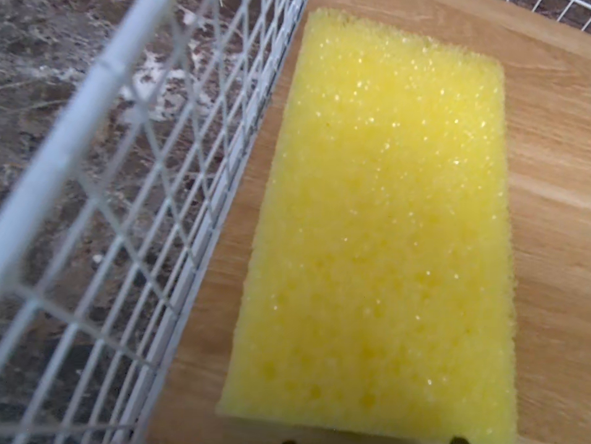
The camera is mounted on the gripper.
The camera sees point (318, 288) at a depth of 0.10 m.
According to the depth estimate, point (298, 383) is 0.10 m from the camera.
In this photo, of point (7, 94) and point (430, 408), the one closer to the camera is point (430, 408).
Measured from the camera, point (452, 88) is 0.13 m away.
